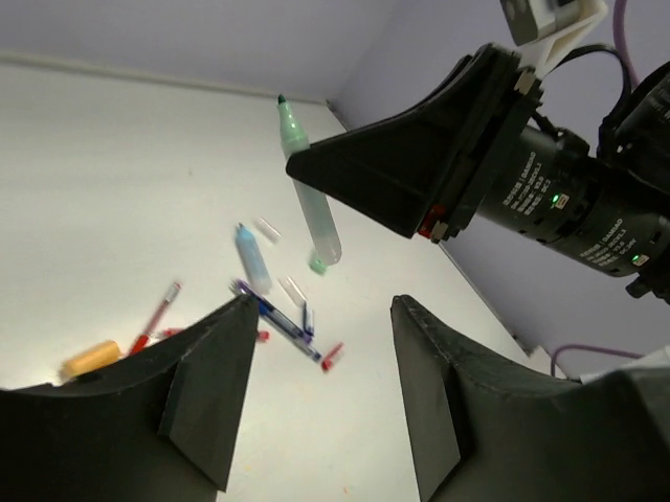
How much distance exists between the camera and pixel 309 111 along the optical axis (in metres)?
0.877

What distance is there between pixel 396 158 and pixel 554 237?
0.095 meters

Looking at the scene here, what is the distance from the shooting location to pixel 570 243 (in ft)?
0.703

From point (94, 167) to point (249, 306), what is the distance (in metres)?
0.432

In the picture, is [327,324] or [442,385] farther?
[327,324]

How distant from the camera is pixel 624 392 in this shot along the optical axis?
3.3 cm

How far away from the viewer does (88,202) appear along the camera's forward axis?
0.440 metres

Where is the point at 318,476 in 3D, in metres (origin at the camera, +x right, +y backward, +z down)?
(-0.019, -0.403, 0.217)

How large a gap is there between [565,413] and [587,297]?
2.732ft

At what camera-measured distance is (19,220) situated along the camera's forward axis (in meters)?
0.386

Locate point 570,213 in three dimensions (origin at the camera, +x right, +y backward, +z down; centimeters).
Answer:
(11.7, -20.5, -2.2)

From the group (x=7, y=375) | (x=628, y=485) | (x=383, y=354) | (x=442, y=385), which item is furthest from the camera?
(x=383, y=354)

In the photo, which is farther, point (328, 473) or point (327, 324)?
point (327, 324)

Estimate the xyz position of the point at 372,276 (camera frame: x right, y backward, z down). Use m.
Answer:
(0.054, -0.646, 0.031)

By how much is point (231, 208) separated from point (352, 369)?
267 mm

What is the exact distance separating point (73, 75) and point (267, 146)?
0.287 meters

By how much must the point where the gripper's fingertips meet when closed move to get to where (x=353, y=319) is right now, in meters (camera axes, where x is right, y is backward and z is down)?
(0.027, -0.415, 0.070)

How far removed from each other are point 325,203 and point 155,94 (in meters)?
0.513

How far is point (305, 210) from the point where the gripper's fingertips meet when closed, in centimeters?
9.6

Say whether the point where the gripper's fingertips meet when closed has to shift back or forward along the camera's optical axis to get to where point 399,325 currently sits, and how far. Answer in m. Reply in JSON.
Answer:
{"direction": "back", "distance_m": 0.022}

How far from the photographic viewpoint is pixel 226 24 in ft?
2.228

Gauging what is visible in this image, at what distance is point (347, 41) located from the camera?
86.9 cm

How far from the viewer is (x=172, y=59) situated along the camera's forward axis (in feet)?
2.218

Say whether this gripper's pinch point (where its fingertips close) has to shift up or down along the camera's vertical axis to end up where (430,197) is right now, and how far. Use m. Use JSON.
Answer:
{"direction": "up", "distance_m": 0.045}

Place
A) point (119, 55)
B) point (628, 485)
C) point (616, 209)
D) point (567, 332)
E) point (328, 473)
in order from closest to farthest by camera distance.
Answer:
1. point (628, 485)
2. point (616, 209)
3. point (328, 473)
4. point (119, 55)
5. point (567, 332)

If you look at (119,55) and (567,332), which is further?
(567,332)

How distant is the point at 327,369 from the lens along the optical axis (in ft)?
1.590
